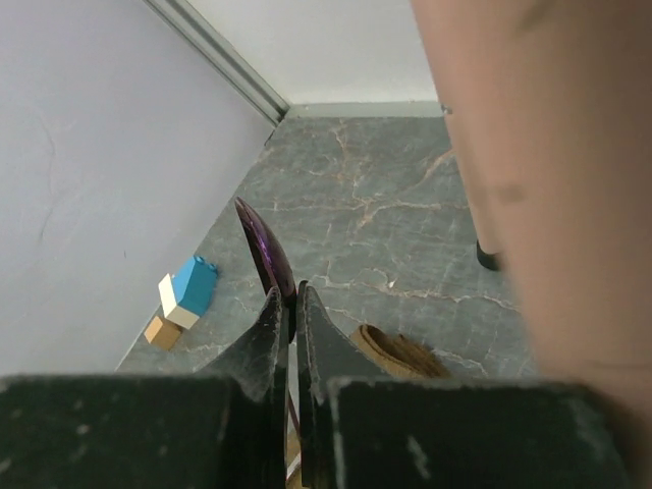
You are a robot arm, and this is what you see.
Estimate how far from the lens the surface at x=48, y=132 is. 48.8 centimetres
Say the depth of the surface at x=247, y=342. 9.5 centimetres
What's the depth of the surface at x=17, y=402 in this frame? 3.1 centimetres
Can you tell how far the surface at x=19, y=241 is from the camera? 49.6 centimetres
Find the depth of the surface at x=74, y=41. 48.2 centimetres
How far does the surface at x=471, y=220 lie from the point of view of this shot? 30.7 centimetres
